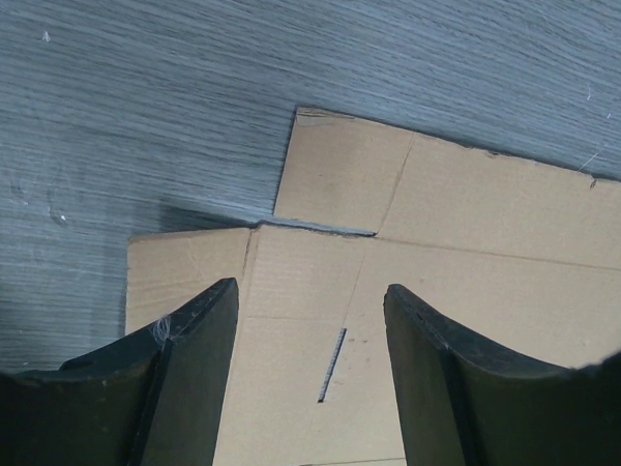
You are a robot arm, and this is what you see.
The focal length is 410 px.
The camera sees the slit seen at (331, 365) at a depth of 25.3 centimetres.
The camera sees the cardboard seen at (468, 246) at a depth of 24.1 centimetres.
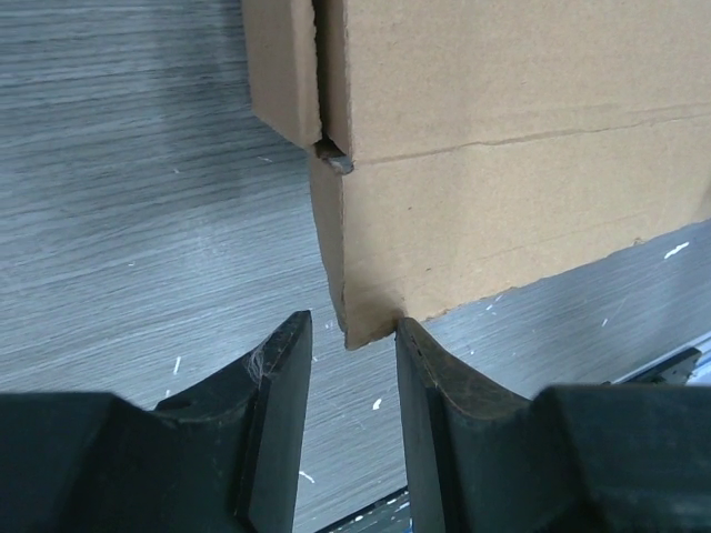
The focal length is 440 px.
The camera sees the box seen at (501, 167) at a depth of 13.7 centimetres.
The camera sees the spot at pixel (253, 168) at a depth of 17.8 centimetres.
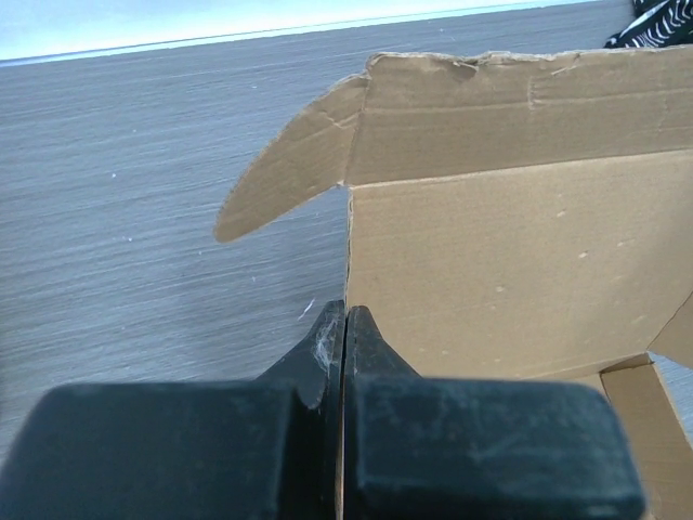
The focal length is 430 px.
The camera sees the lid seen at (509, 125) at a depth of 14.0 centimetres.
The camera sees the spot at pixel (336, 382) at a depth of 8.4 centimetres.
